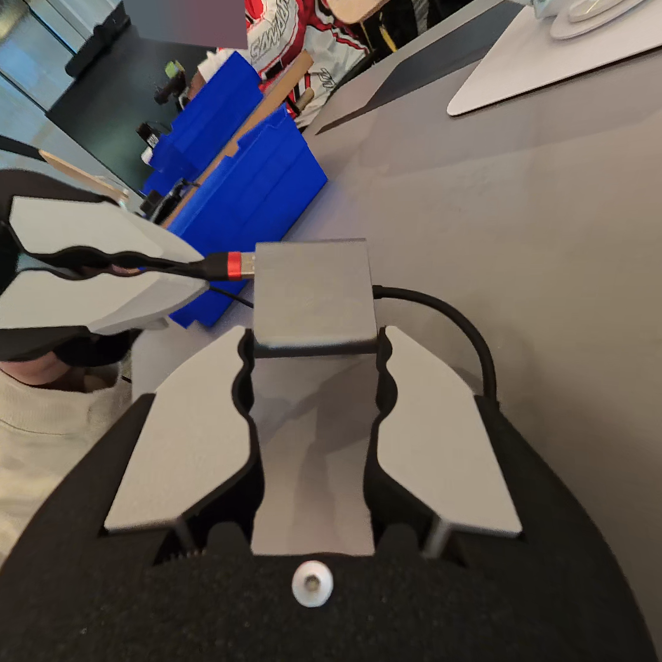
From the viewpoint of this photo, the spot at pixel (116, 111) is 318 cm away.
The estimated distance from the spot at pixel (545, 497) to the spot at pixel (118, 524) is 8 cm.
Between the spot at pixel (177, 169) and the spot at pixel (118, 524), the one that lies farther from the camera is the spot at pixel (177, 169).
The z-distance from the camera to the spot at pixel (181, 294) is 15 cm.
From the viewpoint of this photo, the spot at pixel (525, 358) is 15 cm away.
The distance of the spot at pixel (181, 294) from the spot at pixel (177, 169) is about 85 cm.
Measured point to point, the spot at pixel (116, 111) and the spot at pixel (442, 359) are 418 cm apart.
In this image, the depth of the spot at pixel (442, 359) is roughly 18 cm.
